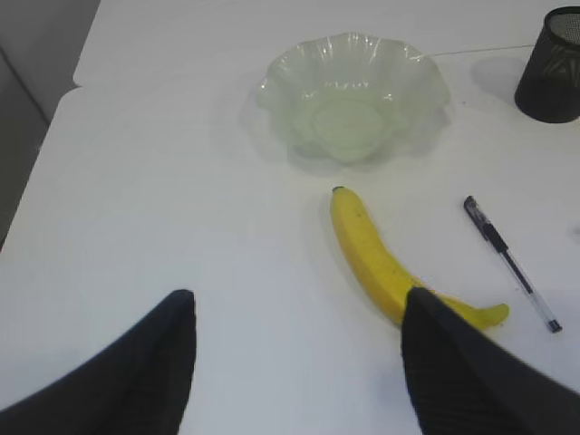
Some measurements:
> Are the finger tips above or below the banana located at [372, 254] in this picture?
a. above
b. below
b.
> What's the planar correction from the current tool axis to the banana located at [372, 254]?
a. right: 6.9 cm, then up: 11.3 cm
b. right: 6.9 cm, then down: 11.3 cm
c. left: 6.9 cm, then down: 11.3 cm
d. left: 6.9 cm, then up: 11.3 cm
b.
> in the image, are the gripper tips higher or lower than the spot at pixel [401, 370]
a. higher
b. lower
a.
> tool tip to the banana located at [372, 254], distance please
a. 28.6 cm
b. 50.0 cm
a.
